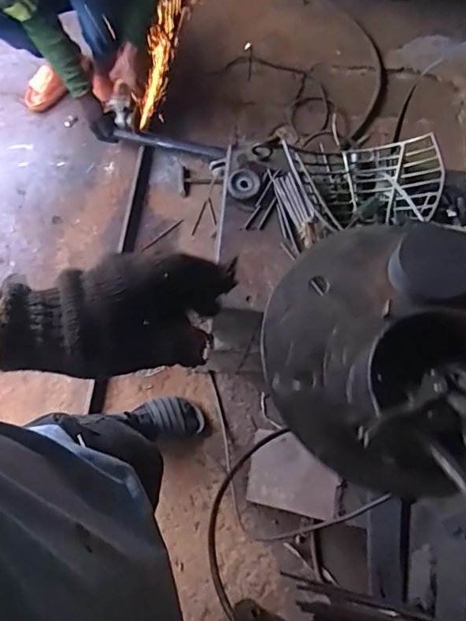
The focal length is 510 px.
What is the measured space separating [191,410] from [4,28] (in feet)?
3.607

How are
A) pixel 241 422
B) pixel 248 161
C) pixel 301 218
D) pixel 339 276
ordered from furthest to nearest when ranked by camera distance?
pixel 241 422 > pixel 248 161 > pixel 301 218 > pixel 339 276

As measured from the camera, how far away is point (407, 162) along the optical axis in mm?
856

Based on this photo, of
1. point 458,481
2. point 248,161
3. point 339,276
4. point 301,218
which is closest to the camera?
point 458,481

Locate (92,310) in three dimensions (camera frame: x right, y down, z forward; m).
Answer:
(-0.095, 0.000, 0.345)

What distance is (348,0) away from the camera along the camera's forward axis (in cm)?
182.6

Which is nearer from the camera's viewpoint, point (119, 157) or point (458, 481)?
point (458, 481)

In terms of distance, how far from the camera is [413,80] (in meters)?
1.636

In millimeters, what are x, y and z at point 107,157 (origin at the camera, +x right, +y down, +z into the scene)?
(-384, -471, 1528)

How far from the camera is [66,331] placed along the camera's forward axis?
0.344m

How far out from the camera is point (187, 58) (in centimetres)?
160.6

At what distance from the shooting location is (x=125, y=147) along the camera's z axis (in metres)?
1.504

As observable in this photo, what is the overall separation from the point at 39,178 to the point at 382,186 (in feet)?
3.598

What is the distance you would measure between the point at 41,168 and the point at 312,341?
1347 millimetres

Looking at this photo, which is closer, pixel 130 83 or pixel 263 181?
pixel 263 181

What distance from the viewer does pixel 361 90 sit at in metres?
1.615

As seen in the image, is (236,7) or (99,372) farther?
(236,7)

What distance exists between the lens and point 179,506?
121.9 centimetres

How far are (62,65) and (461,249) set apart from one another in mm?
1298

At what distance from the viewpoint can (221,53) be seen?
1610 millimetres

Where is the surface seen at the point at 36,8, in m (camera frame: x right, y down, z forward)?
(-0.508, -0.783, 1.256)

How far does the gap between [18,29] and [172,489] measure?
123.2cm

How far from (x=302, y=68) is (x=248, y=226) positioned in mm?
1078
